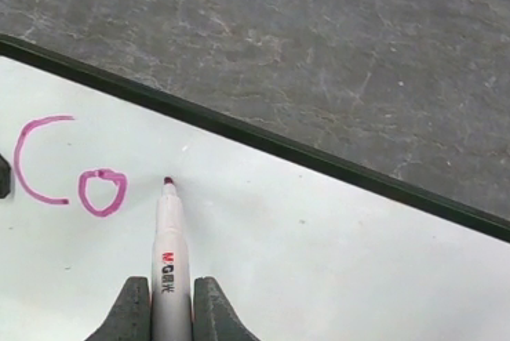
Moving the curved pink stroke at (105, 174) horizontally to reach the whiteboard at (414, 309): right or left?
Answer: right
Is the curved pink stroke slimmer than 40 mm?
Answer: yes
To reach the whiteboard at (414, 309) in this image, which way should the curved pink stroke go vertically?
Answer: down
